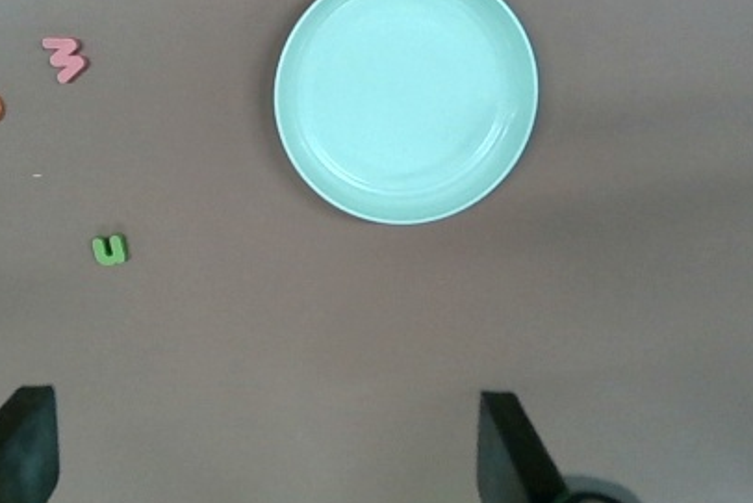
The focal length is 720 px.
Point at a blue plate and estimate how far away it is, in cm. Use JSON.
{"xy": [405, 77], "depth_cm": 55.5}
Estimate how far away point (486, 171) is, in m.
0.56
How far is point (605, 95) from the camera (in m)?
0.57
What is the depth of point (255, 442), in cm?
63.1
